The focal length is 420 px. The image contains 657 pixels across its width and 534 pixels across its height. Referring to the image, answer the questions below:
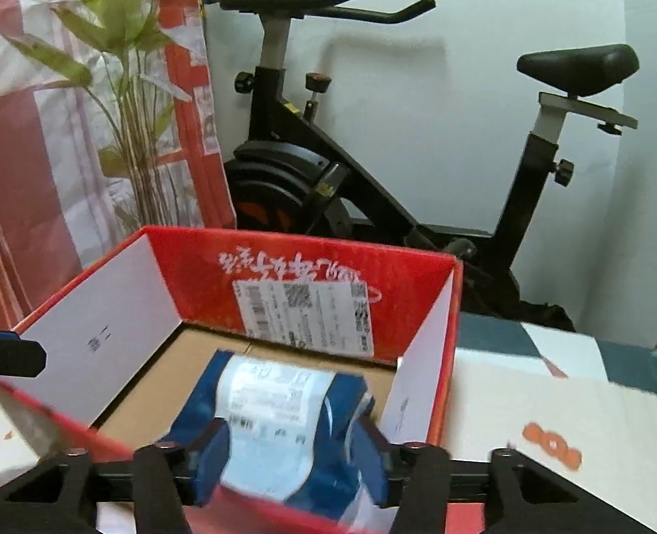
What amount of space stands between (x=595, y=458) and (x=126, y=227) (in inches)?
28.24

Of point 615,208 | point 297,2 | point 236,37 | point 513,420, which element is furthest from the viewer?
point 236,37

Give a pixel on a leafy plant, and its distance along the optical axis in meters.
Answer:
(117, 79), 0.557 meters

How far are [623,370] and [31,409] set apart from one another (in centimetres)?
52.2

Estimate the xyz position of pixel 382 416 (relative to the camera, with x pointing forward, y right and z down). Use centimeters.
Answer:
(31.4, 4.4, 11.8)

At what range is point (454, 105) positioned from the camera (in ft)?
3.144

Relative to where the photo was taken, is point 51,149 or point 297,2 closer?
point 51,149

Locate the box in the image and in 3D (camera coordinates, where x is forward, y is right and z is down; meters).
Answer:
(178, 257), at (0.386, -0.146, -0.012)

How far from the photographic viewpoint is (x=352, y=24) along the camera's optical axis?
957 millimetres

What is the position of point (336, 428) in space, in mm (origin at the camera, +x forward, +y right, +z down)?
(263, 6, 107)

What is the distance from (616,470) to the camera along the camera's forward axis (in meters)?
0.252

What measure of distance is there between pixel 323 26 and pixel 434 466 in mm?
1138

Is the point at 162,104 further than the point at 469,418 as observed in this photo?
Yes

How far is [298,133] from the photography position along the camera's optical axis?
87.0cm

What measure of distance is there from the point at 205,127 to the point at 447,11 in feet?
2.130

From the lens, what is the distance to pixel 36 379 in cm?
25.6

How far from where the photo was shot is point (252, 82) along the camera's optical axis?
0.849 meters

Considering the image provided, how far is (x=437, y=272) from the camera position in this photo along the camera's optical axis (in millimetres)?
308

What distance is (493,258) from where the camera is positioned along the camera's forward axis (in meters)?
0.823
